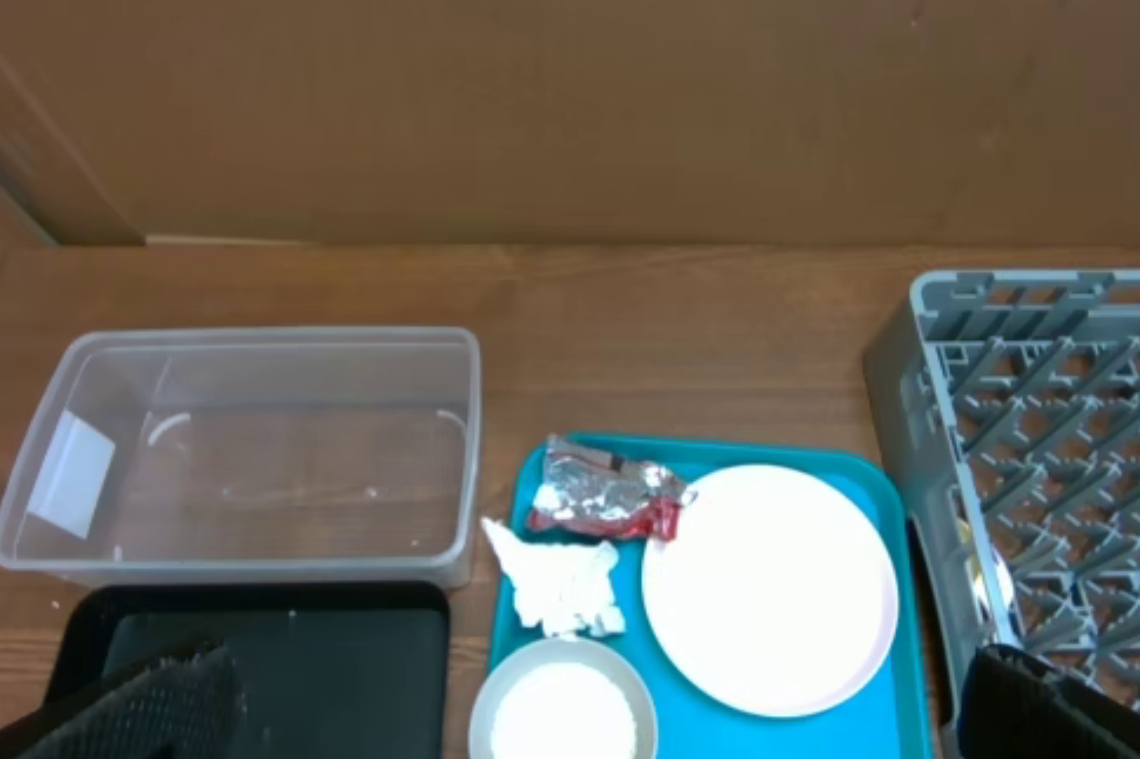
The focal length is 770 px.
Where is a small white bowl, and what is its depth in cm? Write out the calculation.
Position in the image: (555, 649)
Opposite edges: (468, 731), (656, 731)
Apparent size = 656 - 468 = 188 px
Actual size ≈ 12.3 cm
Depth = focal length * actual size / apparent size = 770 * 12.3 / 188 = 50.4 cm
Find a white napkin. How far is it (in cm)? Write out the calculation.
Position in the image: (560, 569)
Opposite edges: (553, 543), (553, 635)
Apparent size = 635 - 543 = 92 px
Actual size ≈ 6.5 cm
Depth = focal length * actual size / apparent size = 770 * 6.5 / 92 = 54.4 cm
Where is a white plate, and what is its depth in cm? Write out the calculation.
Position in the image: (769, 588)
Opposite edges: (680, 523), (875, 670)
Apparent size = sqrt((875 - 680)^2 + (670 - 523)^2) = 244 px
Actual size ≈ 17.3 cm
Depth = focal length * actual size / apparent size = 770 * 17.3 / 244 = 54.6 cm
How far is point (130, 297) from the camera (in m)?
0.719
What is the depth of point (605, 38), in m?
0.558
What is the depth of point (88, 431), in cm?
58.1
